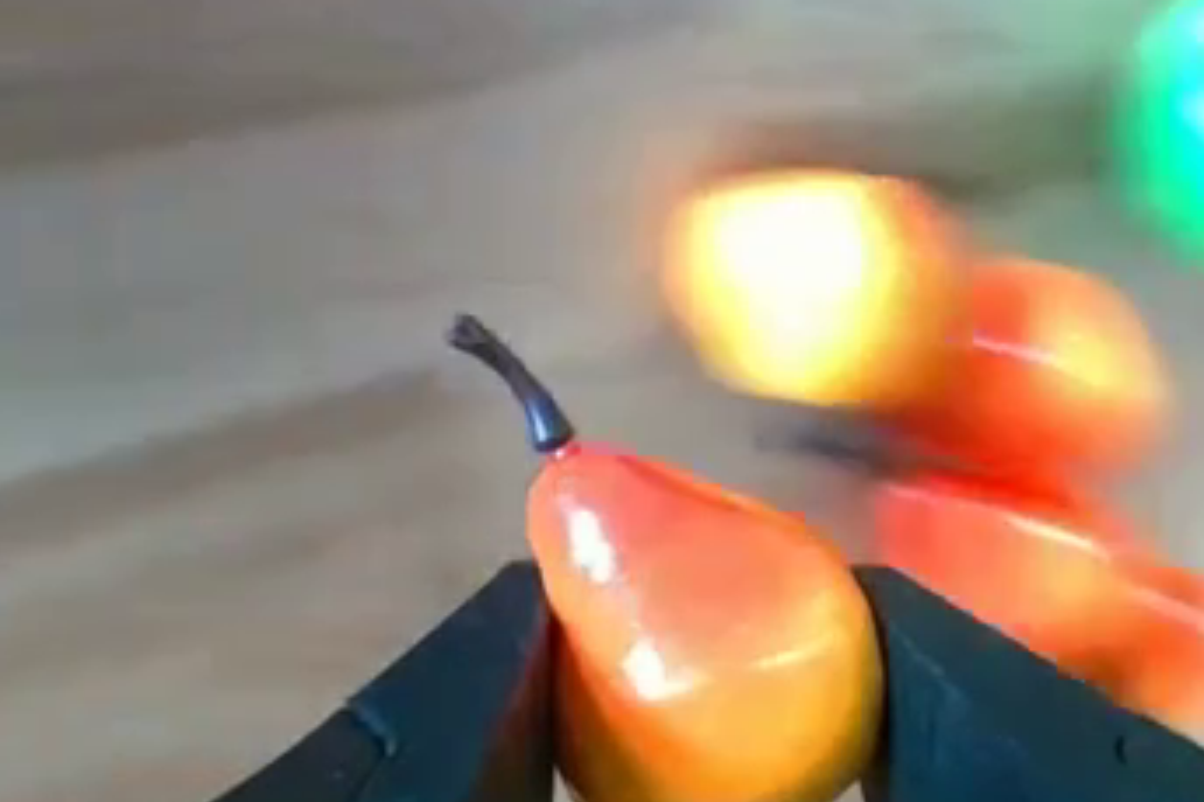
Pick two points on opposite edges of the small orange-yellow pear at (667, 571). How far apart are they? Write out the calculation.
Physical size ≈ 2.2 cm
Edges: (548, 604), (812, 533)
Size in pixels = sqrt((812 - 548)^2 + (604 - 533)^2) = 273 px
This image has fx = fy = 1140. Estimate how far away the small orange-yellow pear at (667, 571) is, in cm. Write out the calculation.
Depth = focal length * physical size / size in pixels = 1140 * 2.2 / 273 = 9.2 cm
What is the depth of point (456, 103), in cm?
13.5
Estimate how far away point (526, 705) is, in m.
0.08
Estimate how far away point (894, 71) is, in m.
0.16
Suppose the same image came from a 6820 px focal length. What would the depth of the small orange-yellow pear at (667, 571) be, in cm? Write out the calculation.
Depth = focal length * physical size / size in pixels = 6820 * 2.2 / 273 = 55.0 cm
